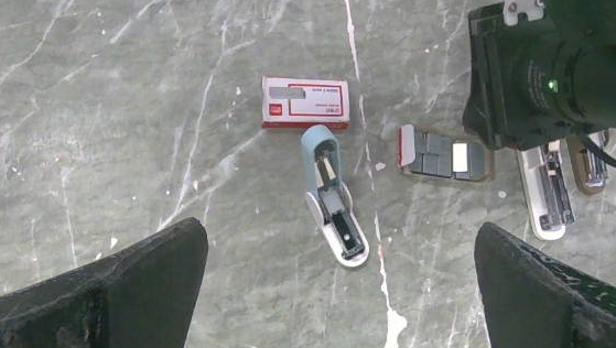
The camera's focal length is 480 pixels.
The surface at 225,322 is at a depth of 13.5 inches.
Of the surface at 363,171 and the surface at 527,73, the camera is farther from the surface at 363,171.
From the viewpoint of this photo, the surface at 537,232 is 15.4 inches away.
Straight-line distance, the surface at 537,232 to the surface at 593,98: 7.4 inches.
Looking at the surface at 593,98 and the surface at 314,37, the camera sits closer to the surface at 593,98.
Seen from the camera, the surface at 392,43 lies at a depth of 16.6 inches.
